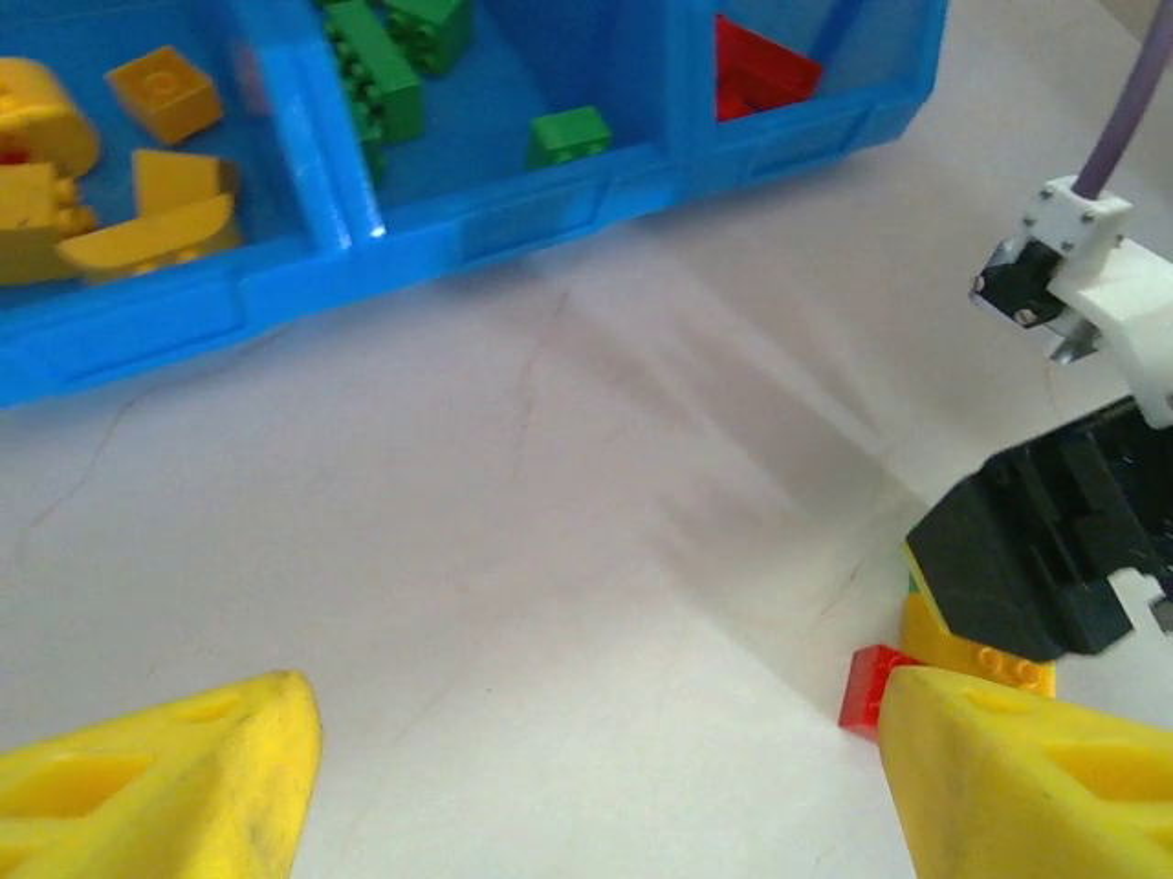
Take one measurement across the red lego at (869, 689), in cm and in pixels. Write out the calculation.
Physical size ≈ 3.4 cm
Edges: (846, 727), (894, 649)
Size in the image = √((894 − 846)² + (727 − 649)²) = 92 px
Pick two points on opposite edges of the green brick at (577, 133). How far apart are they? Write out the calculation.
Physical size ≈ 3.5 cm
Edges: (531, 145), (607, 126)
Size in the image = √((607 − 531)² + (145 − 126)²) = 78 px
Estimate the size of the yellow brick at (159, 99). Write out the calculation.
Physical size ≈ 3.8 cm
Edges: (130, 115), (206, 74)
Size in the image = √((206 − 130)² + (115 − 74)²) = 86 px
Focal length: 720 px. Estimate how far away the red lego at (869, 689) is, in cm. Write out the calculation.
Depth = focal length × physical size / size in the image = 720 × 3.4 / 92 = 26.6 cm
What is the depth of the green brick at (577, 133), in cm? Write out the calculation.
Depth = focal length × physical size / size in the image = 720 × 3.5 / 78 = 32.3 cm
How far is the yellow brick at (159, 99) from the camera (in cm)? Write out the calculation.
Depth = focal length × physical size / size in the image = 720 × 3.8 / 86 = 31.8 cm
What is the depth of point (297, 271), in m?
0.256
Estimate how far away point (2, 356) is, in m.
0.227
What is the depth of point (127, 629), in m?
0.245
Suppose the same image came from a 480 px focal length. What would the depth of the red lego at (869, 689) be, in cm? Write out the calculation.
Depth = focal length × physical size / size in the image = 480 × 3.4 / 92 = 17.7 cm
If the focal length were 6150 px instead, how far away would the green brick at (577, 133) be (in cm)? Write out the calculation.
Depth = focal length × physical size / size in the image = 6150 × 3.5 / 78 = 276.0 cm
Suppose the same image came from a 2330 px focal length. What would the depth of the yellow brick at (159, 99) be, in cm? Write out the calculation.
Depth = focal length × physical size / size in the image = 2330 × 3.8 / 86 = 103.0 cm
